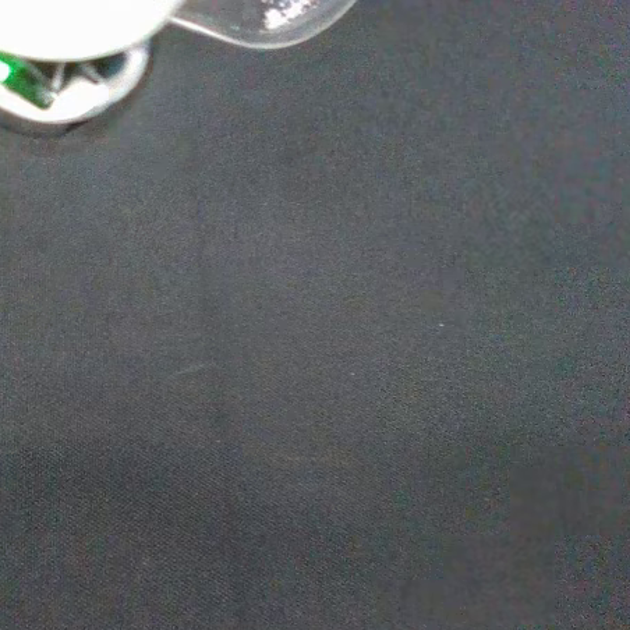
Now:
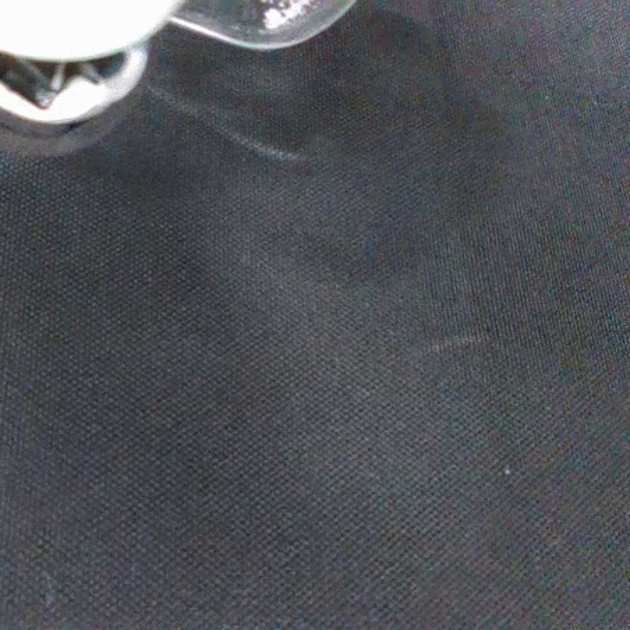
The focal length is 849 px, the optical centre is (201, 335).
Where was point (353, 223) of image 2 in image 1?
[137, 301]
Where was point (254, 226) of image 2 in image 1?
[75, 309]
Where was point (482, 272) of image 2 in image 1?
[217, 325]
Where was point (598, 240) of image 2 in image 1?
[292, 297]
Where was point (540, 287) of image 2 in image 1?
[252, 331]
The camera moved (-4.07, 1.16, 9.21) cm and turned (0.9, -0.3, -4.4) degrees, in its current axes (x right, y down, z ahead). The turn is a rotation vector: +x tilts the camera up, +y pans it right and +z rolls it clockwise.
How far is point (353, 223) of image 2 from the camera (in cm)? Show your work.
Match in image 1: (137, 301)
Lens distortion: small
Without the rotation = (137, 301) rotated by (-0.9, 0.3, 4.4) degrees = (144, 310)
Shift in x = 144 - 353 = -209 px
Pixels from centre = 144 - 201 = -57 px
Depth = (focal length · move right - pixels from centre · move ahead) / shift = (849 · (-4.07) - (-57) · 9.21) / (-209) = (-3455.43 - (-524.97)) / (-209) = -2930.46 / (-209) = 14.0 cm
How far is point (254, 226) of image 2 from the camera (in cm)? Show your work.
Match in image 1: (75, 309)
Lens distortion: small
Without the rotation = (75, 309) rotated by (-0.9, 0.3, 4.4) degrees = (81, 313)
Shift in x = 81 - 254 = -173 px
Pixels from centre = 81 - 201 = -120 px
Depth = (focal length · move right - pixels from centre · move ahead) / shift = (849 · (-4.07) - (-120) · 9.21) / (-173) = (-3455.43 - (-1105.2)) / (-173) = -2350.23 / (-173) = 13.6 cm
